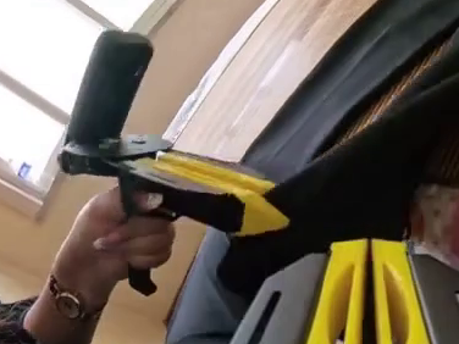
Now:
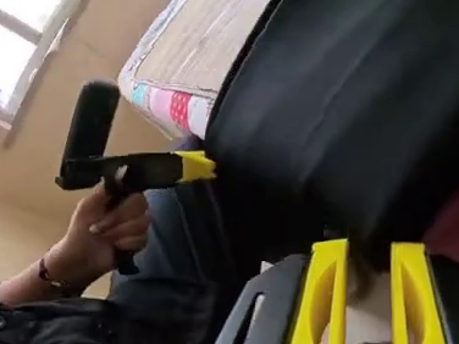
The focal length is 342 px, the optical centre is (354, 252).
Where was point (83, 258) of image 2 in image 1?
moved
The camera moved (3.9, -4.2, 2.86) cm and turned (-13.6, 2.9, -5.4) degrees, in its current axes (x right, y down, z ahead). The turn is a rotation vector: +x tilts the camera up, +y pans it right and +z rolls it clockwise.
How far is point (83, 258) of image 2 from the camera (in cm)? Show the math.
In image 1: it moved, so can't triangulate
Depth by eye ≈ 29.6 cm
